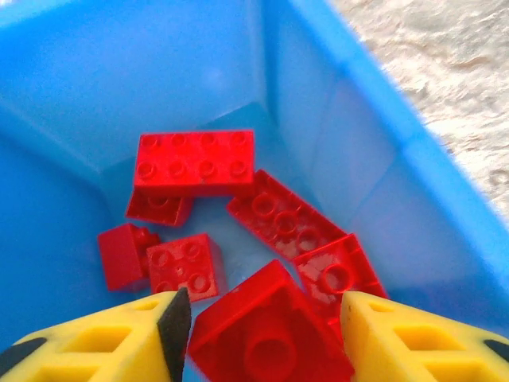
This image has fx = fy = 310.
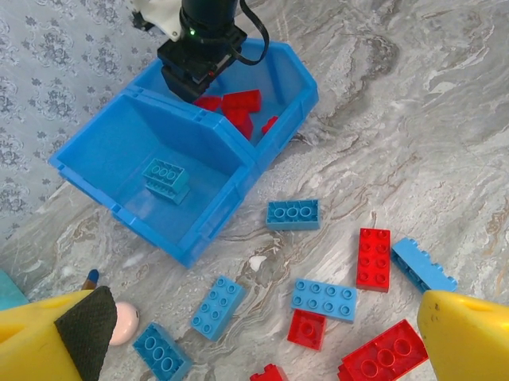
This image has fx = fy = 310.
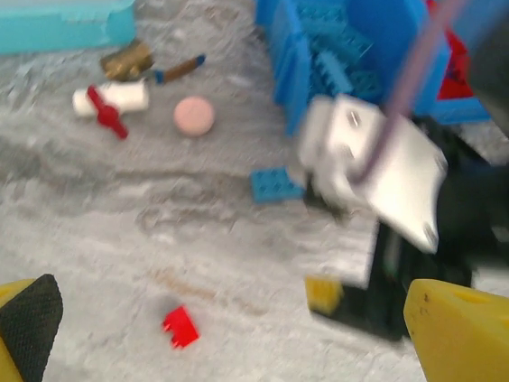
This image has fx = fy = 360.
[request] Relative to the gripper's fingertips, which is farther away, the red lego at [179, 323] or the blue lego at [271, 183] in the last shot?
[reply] The blue lego.
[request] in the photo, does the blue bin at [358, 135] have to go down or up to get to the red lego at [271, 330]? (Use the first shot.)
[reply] Down.
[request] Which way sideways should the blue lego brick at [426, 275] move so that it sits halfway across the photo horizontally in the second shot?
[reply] Left.
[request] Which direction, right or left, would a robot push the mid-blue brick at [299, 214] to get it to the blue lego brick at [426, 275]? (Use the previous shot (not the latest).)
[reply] Right.
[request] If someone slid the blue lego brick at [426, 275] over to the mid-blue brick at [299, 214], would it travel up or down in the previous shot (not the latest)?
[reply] Up.
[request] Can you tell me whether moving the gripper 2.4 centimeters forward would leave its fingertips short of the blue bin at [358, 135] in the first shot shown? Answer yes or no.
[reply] Yes.
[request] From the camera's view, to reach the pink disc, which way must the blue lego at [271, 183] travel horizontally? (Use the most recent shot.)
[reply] Left.
